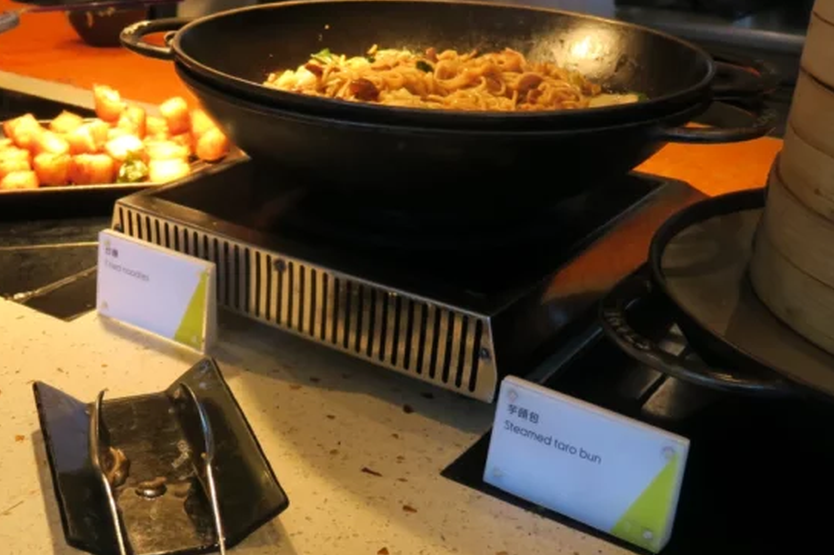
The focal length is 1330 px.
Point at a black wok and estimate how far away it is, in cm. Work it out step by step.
Position in the image: (433, 135)
Edge pixels: (126, 46), (767, 126)
Span in the image = √((767 − 126)² + (126 − 46)²) = 646 px
True span ≈ 40.3 cm
Depth = focal length × true span ÷ span in the image = 1330 × 40.3 ÷ 646 = 83.0 cm
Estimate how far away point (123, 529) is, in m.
0.742
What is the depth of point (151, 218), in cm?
94.4
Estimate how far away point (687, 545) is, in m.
0.745
